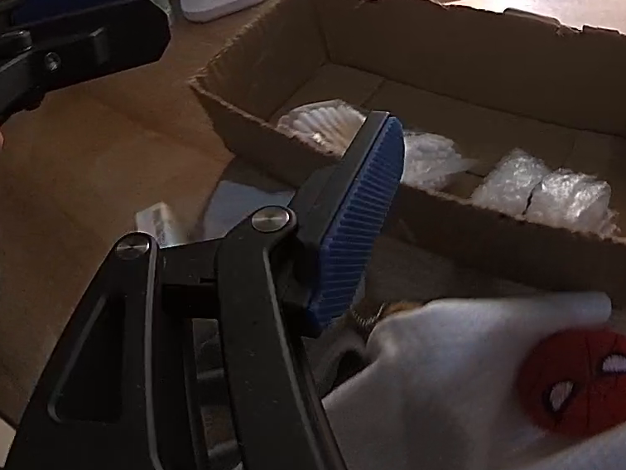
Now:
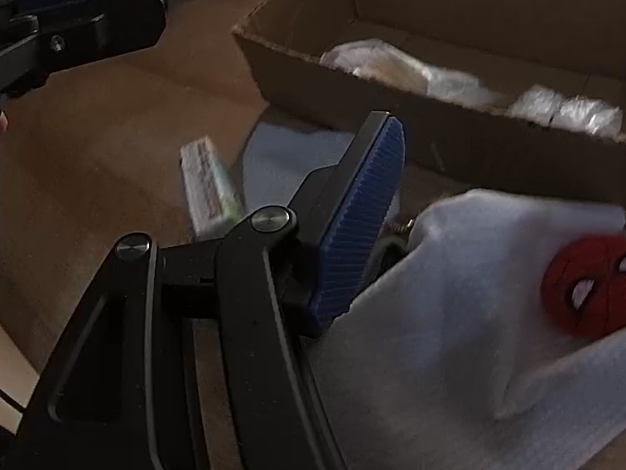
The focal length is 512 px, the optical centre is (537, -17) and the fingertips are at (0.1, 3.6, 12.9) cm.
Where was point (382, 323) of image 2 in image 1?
[346, 430]
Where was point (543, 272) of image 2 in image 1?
[519, 372]
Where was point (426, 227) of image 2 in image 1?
[382, 342]
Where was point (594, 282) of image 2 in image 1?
[574, 384]
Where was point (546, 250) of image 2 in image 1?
[521, 352]
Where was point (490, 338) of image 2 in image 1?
[458, 449]
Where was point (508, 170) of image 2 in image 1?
[483, 252]
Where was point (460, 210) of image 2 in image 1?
[420, 324]
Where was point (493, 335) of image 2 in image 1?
[462, 445]
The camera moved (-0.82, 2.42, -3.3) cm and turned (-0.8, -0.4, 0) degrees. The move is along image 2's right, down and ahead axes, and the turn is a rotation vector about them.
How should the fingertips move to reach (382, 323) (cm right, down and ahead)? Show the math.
Same point in image 1: (346, 430)
Lens distortion: too large to triangulate
Depth by eye ≈ 13.6 cm
Right of the camera ≈ -5.1 cm
Down from the camera ≈ 11.2 cm
Offset = (right, down, depth) - fingertips = (-5.1, 11.2, 13.6) - (0.1, 3.6, 12.9) = (-5.2, 7.6, 0.7) cm
Between the fingers? no
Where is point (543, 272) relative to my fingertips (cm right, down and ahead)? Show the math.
Same point in image 1: (519, 372)
Lens distortion: too large to triangulate
Depth by eye ≈ 18.2 cm
Right of the camera ≈ 0.3 cm
Down from the camera ≈ 11.6 cm
Offset = (right, down, depth) - fingertips = (0.3, 11.6, 18.2) - (0.1, 3.6, 12.9) = (0.2, 8.0, 5.3) cm
Between the fingers? no
